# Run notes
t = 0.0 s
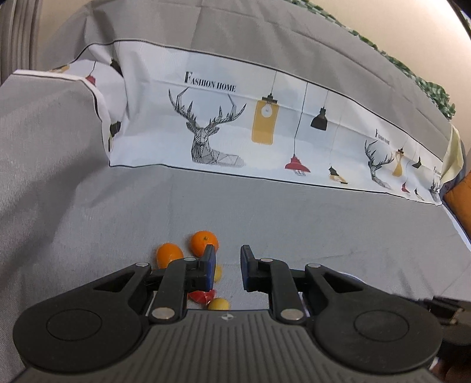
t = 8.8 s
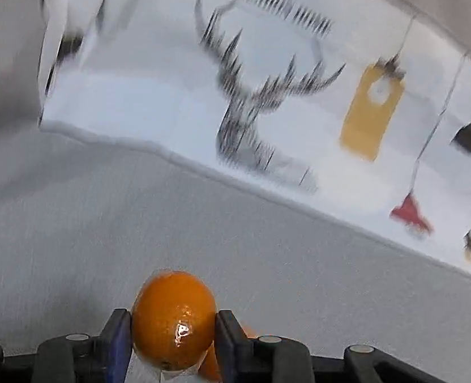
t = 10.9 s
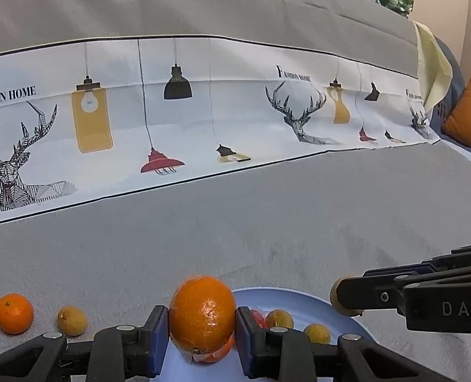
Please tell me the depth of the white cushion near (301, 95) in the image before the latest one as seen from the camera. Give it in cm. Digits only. 48.5
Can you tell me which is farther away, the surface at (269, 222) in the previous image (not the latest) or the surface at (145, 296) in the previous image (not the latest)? surface at (269, 222) in the previous image (not the latest)
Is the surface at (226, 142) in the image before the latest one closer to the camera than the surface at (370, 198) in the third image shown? Yep
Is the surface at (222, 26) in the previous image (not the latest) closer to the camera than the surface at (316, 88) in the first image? Yep
